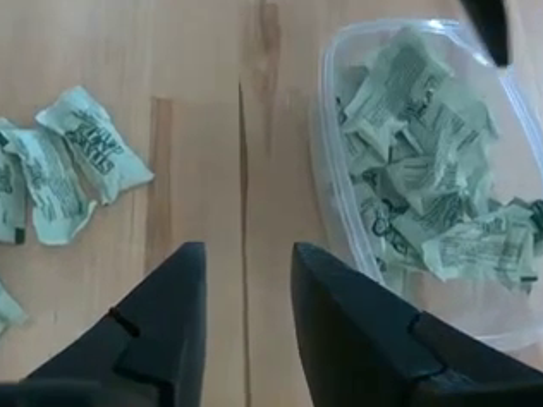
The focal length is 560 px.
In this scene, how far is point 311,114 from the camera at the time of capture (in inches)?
11.21

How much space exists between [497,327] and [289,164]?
122 mm

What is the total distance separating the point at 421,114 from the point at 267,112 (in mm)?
77

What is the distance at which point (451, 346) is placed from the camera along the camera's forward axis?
0.234 feet

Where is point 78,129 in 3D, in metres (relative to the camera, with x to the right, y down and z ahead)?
(-0.086, -0.033, 0.241)

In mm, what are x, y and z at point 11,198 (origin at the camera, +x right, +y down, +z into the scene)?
(-109, -2, 224)

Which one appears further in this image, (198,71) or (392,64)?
(198,71)

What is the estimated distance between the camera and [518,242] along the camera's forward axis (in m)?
0.237

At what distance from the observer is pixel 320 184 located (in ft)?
0.892

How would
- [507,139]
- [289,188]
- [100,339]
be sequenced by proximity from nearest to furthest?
[100,339]
[289,188]
[507,139]

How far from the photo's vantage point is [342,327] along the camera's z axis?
0.083m

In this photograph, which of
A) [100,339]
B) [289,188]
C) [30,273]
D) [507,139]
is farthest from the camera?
[507,139]

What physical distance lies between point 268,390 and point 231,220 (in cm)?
7.4

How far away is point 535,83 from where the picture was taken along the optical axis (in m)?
0.331

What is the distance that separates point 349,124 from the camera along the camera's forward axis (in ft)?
0.765

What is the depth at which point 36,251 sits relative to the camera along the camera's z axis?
0.226 m

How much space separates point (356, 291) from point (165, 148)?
0.607 ft

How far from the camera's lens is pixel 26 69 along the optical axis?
0.820 ft

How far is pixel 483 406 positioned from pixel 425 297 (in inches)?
8.73

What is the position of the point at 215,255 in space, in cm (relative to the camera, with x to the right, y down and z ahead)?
(-2.5, 2.3, 24.8)

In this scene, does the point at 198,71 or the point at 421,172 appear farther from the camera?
the point at 198,71

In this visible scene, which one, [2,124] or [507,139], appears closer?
[2,124]
